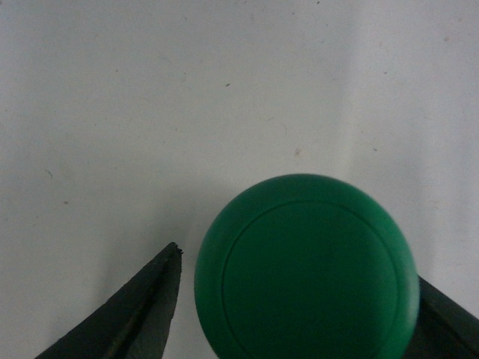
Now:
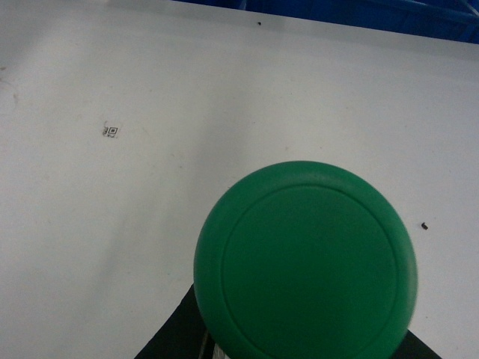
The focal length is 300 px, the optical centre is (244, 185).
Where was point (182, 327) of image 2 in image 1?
on the gripper
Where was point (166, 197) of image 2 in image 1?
[35, 280]
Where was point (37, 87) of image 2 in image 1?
out of view
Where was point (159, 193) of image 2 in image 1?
[21, 269]
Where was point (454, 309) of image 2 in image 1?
out of view
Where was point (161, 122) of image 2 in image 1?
[24, 86]
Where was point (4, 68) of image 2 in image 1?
out of view
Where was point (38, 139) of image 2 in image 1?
out of view
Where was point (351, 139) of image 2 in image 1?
[447, 123]
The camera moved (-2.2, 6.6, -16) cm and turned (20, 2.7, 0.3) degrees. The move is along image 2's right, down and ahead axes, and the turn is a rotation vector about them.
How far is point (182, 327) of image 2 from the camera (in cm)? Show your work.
Match in image 1: it moves with the camera, so can't triangulate
Estimated depth ≈ 6.5 cm
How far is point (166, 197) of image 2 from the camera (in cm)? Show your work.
Match in image 1: (35, 280)
Lens distortion: small
With the camera's turn undone = (35, 280) rotated by (-20, -2.7, -0.3) degrees = (-33, 425)
Parallax in y = 425 − 197 = 228 px
Pixels from centre = 425 − 185 = 240 px
Depth = (focal length × move down − pixels from centre × move ahead) / parallax = (300 × 6.6 − 240 × (-16)) / 228 = (1980 − (-3840)) / 228 = 5820 / 228 = 25.5 cm
